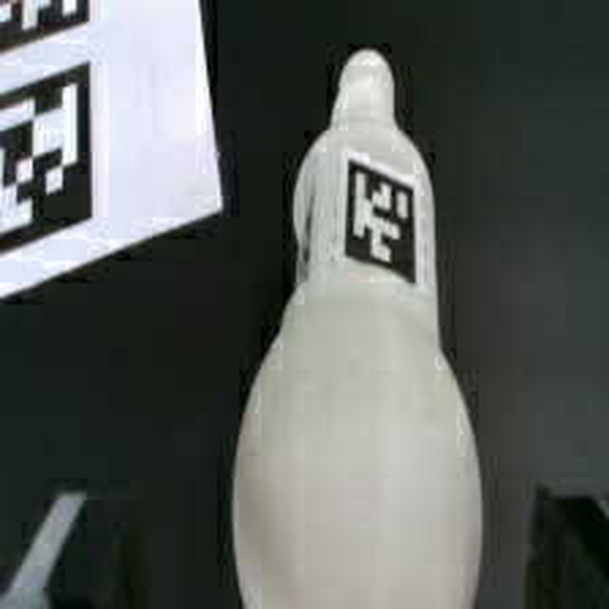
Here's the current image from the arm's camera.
<question>Camera-wise, the spot at pixel (42, 381) or the spot at pixel (471, 558), which is closer?</question>
<answer>the spot at pixel (471, 558)</answer>
<question>Depth order question: does the bulb located at (354, 409) come after the spot at pixel (153, 553) going away from the camera? Yes or no?</question>
<answer>no</answer>
<question>Need depth of the spot at pixel (477, 365) from the camera. Roughly is fine.</question>
<answer>15 cm</answer>
<question>How far into the scene is the spot at pixel (23, 485), counting from the camera? Roughly is fine.</question>
<answer>14 cm</answer>
<question>From the camera, how far is the spot at pixel (140, 368)? Roughly is fine.</question>
<answer>15 cm</answer>
